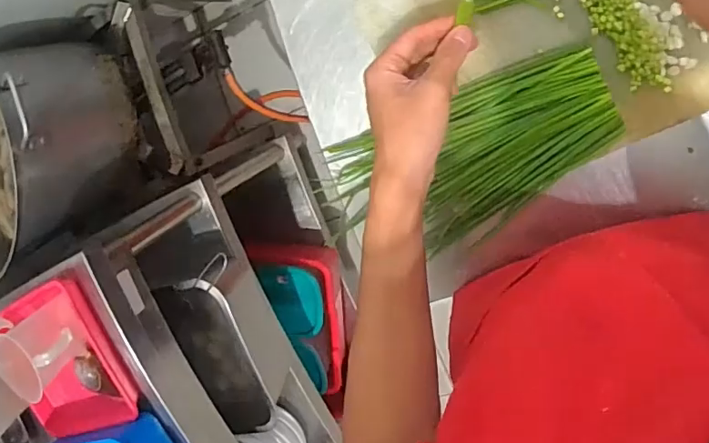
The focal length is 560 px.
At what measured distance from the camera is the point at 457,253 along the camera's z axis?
0.527 metres

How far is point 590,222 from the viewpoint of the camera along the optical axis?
48.0cm

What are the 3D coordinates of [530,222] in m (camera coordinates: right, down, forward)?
(0.160, 0.001, 0.493)

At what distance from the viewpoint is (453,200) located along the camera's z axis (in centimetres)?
49.3

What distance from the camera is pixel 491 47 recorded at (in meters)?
0.454

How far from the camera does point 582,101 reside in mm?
429

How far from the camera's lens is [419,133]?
391mm

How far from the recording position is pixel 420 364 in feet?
1.325

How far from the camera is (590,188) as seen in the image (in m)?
0.467

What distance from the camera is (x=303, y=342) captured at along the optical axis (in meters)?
1.211
